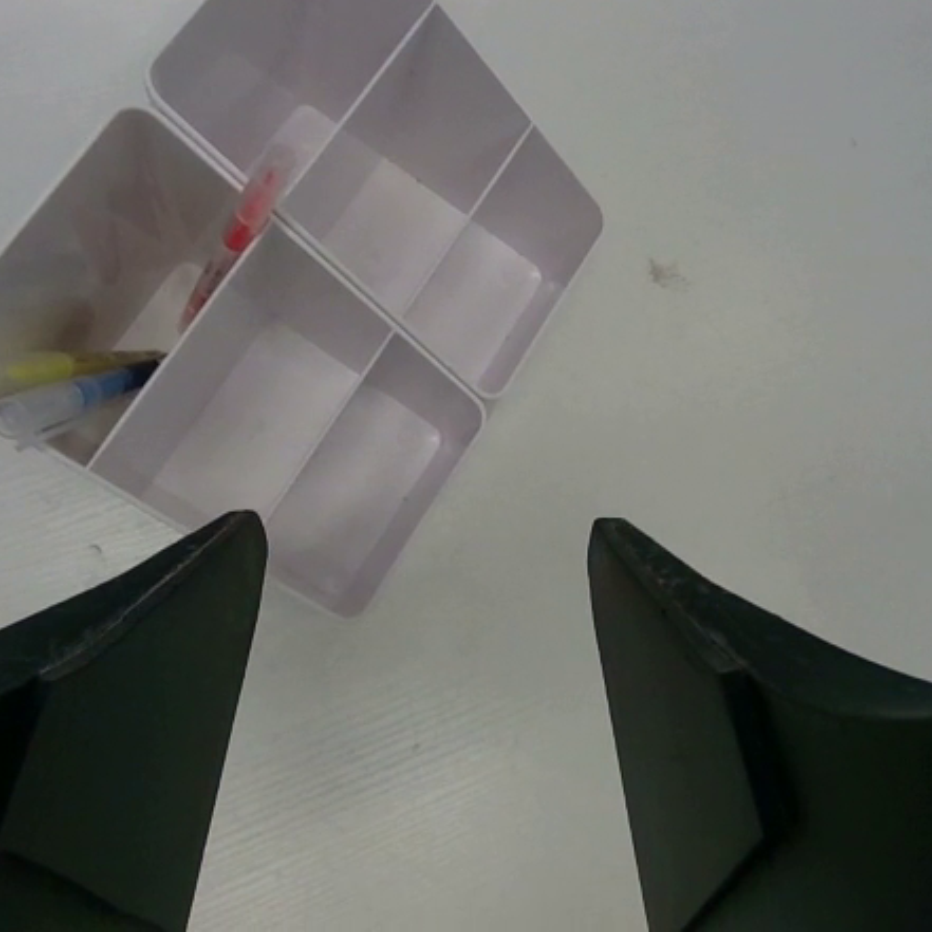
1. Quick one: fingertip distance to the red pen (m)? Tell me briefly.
That's about 0.131 m.
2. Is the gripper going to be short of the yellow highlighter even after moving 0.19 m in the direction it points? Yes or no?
no
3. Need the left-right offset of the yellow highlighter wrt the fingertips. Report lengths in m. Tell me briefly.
My estimate is 0.126 m left.
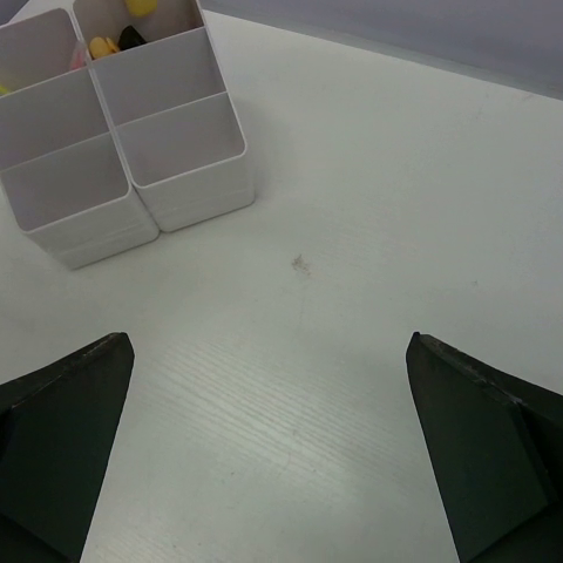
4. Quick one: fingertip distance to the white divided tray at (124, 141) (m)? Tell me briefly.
That's about 0.273 m.
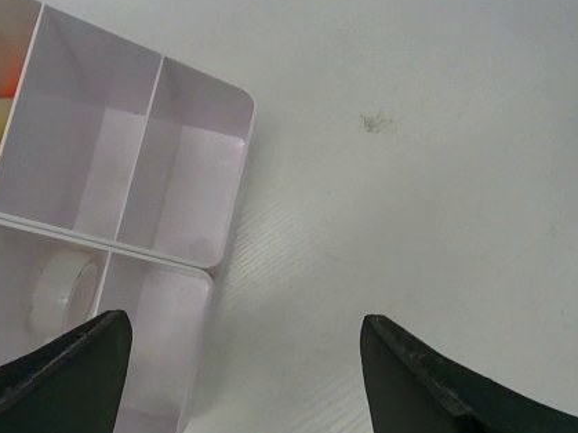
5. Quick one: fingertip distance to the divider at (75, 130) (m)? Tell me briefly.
That's about 0.194 m.
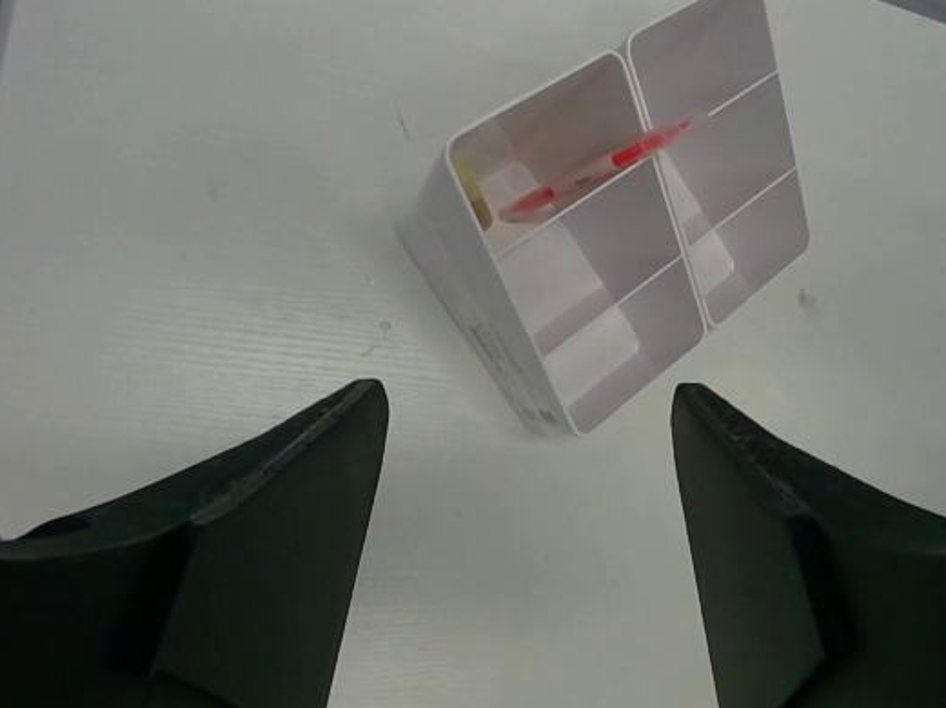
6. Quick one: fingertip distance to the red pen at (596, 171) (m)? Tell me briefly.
That's about 0.220 m.
